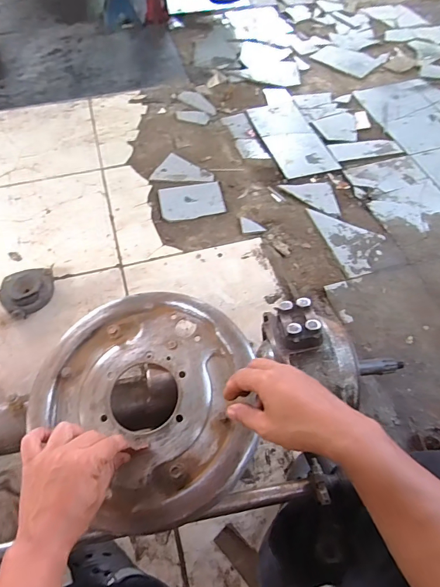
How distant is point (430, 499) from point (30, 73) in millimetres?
1777

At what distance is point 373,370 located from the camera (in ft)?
2.142

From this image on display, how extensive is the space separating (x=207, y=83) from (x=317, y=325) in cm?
131.6

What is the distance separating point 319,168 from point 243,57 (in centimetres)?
70.0

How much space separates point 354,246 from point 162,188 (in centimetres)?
59.0

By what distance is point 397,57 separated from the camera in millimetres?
1625

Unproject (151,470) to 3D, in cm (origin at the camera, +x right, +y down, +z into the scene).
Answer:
(-8.2, 21.2, 45.7)

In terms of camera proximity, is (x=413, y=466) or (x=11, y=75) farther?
(x=11, y=75)

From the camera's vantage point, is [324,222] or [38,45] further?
[38,45]

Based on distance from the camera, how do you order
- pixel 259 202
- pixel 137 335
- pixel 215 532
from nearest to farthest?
1. pixel 137 335
2. pixel 215 532
3. pixel 259 202

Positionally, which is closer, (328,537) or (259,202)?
(328,537)

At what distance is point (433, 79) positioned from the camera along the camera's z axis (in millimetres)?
1535

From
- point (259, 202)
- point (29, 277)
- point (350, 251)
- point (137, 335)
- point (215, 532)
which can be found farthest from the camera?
point (259, 202)

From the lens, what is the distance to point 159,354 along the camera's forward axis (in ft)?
1.737

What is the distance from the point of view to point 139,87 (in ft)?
4.796

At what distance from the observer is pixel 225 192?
3.974ft

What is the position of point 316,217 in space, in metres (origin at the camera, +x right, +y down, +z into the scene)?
(0.281, -0.222, 1.149)

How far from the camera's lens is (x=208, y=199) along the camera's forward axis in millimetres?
1166

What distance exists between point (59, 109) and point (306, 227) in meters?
0.984

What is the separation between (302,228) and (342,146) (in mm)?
390

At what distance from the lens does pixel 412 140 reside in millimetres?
1397

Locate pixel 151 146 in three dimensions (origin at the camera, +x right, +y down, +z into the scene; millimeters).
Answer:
(-230, -491, 1297)

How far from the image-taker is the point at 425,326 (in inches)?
37.89
